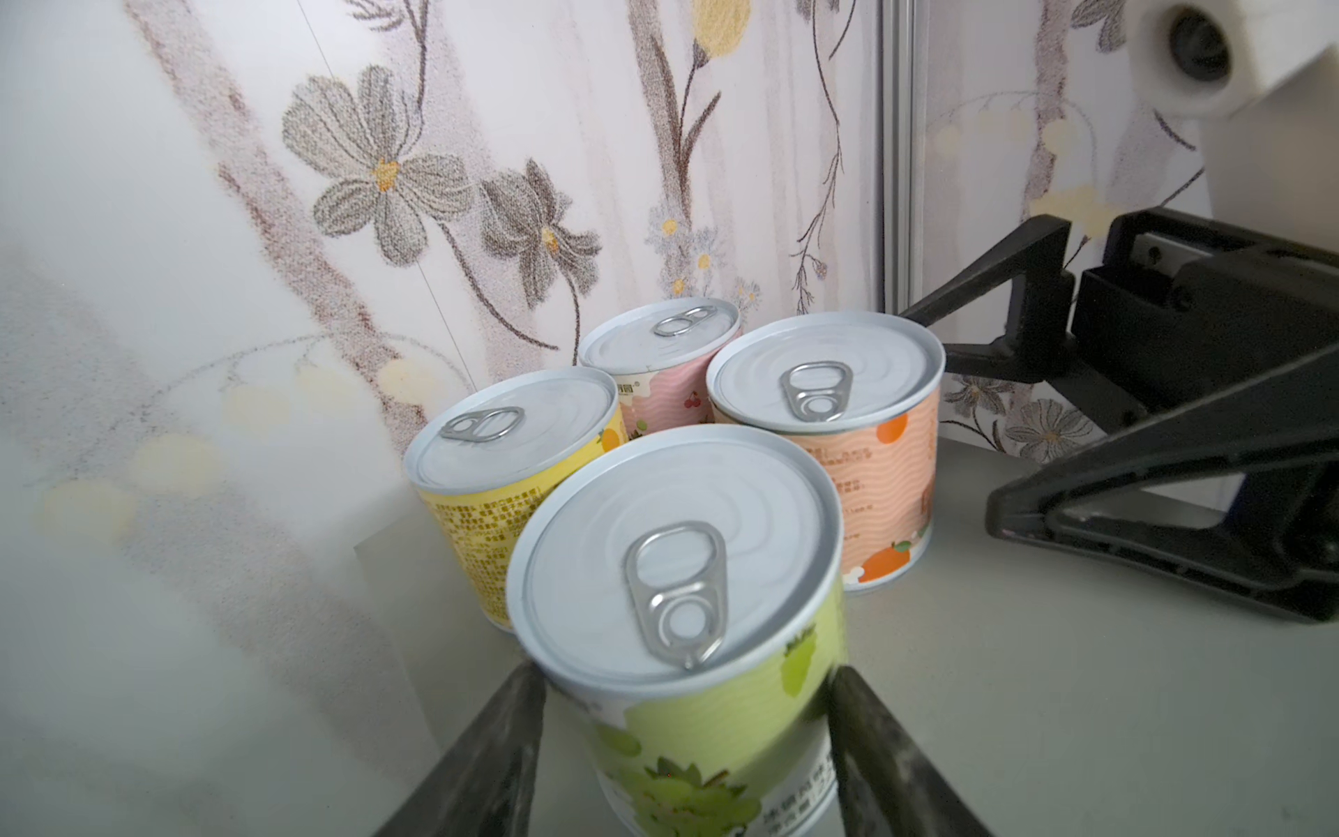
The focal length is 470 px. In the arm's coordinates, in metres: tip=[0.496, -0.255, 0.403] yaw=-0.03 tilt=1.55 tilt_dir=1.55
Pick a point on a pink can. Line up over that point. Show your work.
Pink can: pixel (657, 344)
Where the gripper would land: (680, 683)
Offset right in the image ≈ -0.005 m
Offset up in the image ≈ 0.133 m
Image right, in the arm's axes = (cos(yaw), sin(yaw)) = (cos(-0.03), sin(-0.03)) = (1.000, -0.030)
Image up, in the arm's axes = (-sin(yaw), cos(yaw)) = (0.030, 1.000)
Move = offset right × image right + offset up × image up = -0.005 × (1.000, -0.030) + 0.133 × (0.030, 1.000) = (-0.001, 0.133) m
Goal = tip + move = (0.496, -0.255) + (-0.001, 0.133) = (0.495, -0.122) m
Length of the move = √((-0.001)² + 0.133²) = 0.133 m
Lined up to begin with (within 0.02 m)? 0.133 ≥ 0.02, so no
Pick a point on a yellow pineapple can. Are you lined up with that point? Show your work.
Yellow pineapple can: pixel (513, 440)
Where the gripper would land: (680, 683)
Offset right in the image ≈ -0.053 m
Offset up in the image ≈ 0.078 m
Image right, in the arm's axes = (cos(yaw), sin(yaw)) = (cos(-0.03), sin(-0.03)) = (1.000, -0.030)
Image up, in the arm's axes = (-sin(yaw), cos(yaw)) = (0.030, 1.000)
Move = offset right × image right + offset up × image up = -0.053 × (1.000, -0.030) + 0.078 × (0.030, 1.000) = (-0.051, 0.080) m
Goal = tip + move = (0.496, -0.255) + (-0.051, 0.080) = (0.445, -0.175) m
Length of the move = √((-0.051)² + 0.080²) = 0.095 m
Lined up (within 0.02 m)? 0.095 ≥ 0.02, so no
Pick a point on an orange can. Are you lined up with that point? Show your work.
Orange can: pixel (830, 379)
Where the gripper would land: (680, 683)
Offset right in the image ≈ 0.053 m
Offset up in the image ≈ 0.075 m
Image right, in the arm's axes = (cos(yaw), sin(yaw)) = (cos(-0.03), sin(-0.03)) = (1.000, -0.030)
Image up, in the arm's axes = (-sin(yaw), cos(yaw)) = (0.030, 1.000)
Move = offset right × image right + offset up × image up = 0.053 × (1.000, -0.030) + 0.075 × (0.030, 1.000) = (0.055, 0.073) m
Goal = tip + move = (0.496, -0.255) + (0.055, 0.073) = (0.551, -0.182) m
Length of the move = √(0.055² + 0.073²) = 0.091 m
Lined up (within 0.02 m)? 0.091 ≥ 0.02, so no
